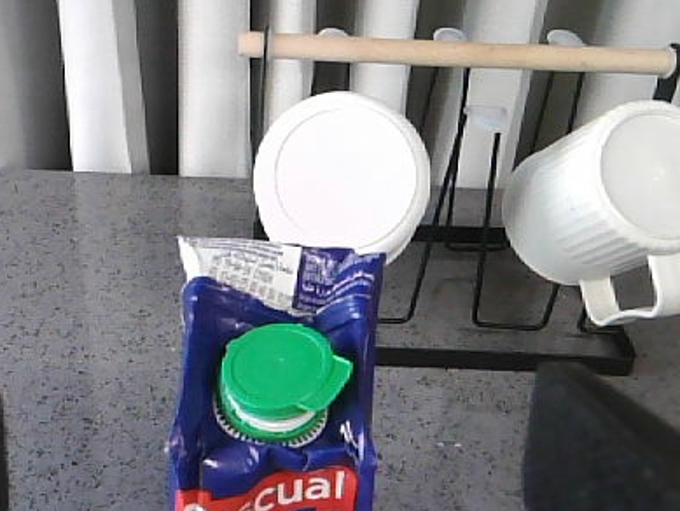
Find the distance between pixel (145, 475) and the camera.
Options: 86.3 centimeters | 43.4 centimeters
43.4 centimeters
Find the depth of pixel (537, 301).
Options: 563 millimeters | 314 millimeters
563 millimeters
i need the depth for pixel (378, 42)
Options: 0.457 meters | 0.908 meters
0.457 meters
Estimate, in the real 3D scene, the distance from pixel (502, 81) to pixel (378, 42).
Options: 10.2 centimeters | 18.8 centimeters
18.8 centimeters
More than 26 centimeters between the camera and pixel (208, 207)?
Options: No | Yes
Yes
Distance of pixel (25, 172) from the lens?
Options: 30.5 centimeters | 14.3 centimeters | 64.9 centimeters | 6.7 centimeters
64.9 centimeters
